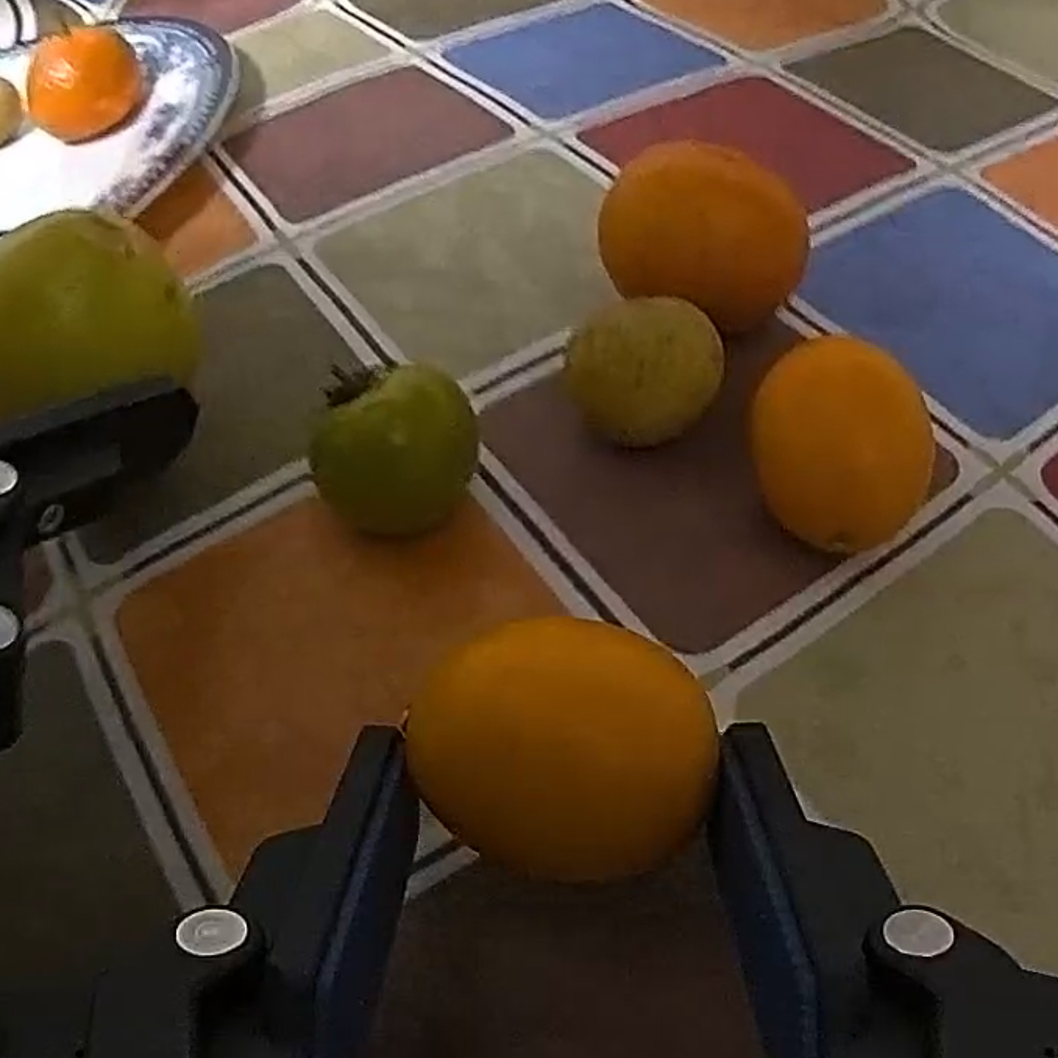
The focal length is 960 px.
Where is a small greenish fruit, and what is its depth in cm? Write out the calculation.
Position in the image: (395, 442)
Endpoints: (394, 367), (394, 537)
Size in the image = 537 - 367 = 170 px
Real size ≈ 2.9 cm
Distance = focal length * real size / size in the image = 960 * 2.9 / 170 = 16.4 cm
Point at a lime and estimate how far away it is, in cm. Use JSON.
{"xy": [66, 309], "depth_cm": 14.4}
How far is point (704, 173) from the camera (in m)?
0.177
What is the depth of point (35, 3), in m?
0.340
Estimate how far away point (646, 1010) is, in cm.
11.6
